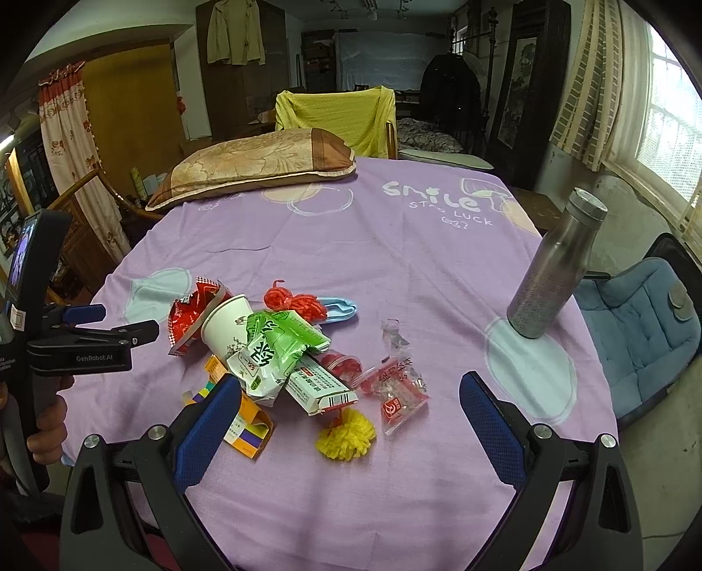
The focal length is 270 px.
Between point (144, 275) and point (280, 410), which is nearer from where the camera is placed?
point (280, 410)

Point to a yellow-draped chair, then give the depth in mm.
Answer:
[338,118], 1087 mm

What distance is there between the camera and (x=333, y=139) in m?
0.67

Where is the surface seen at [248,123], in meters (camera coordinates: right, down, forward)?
(-0.898, -1.534, 1.854)

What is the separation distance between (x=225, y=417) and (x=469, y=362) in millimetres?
287

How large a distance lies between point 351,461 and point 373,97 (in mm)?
1361

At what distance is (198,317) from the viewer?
275mm

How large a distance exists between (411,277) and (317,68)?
5087 millimetres

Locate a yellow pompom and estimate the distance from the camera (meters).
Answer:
(347,434), 0.220 meters

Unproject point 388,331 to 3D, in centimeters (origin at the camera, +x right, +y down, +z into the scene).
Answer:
(4.5, 3.9, 33.6)

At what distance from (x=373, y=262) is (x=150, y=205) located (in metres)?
0.67

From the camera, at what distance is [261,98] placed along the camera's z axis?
1.95m

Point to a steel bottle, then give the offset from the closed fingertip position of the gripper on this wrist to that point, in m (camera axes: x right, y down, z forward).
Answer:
(552, 272), offset (0.236, -0.069, 0.125)

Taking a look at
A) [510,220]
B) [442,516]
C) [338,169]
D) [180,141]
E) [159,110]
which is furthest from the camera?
[180,141]

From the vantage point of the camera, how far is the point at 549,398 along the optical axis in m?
0.25

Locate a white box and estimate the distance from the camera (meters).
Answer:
(319, 386), 0.202 meters

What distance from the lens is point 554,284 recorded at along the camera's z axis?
25.8 centimetres

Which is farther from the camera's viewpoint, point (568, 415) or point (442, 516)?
point (568, 415)

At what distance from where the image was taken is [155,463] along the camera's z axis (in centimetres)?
5.0

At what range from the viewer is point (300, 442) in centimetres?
24.3

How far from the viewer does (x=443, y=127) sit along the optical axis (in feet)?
8.30

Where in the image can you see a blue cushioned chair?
(640, 325)
